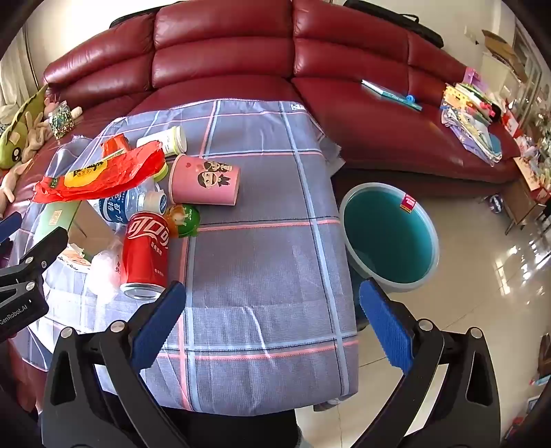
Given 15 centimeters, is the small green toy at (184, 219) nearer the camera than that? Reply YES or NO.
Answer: NO.
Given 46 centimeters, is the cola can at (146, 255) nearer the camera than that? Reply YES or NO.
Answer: YES.
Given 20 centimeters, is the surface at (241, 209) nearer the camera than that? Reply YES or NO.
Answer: NO.
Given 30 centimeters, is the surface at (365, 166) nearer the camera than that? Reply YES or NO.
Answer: NO.
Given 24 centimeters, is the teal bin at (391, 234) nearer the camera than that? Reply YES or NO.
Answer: NO.
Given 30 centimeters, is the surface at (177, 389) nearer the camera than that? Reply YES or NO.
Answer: YES.
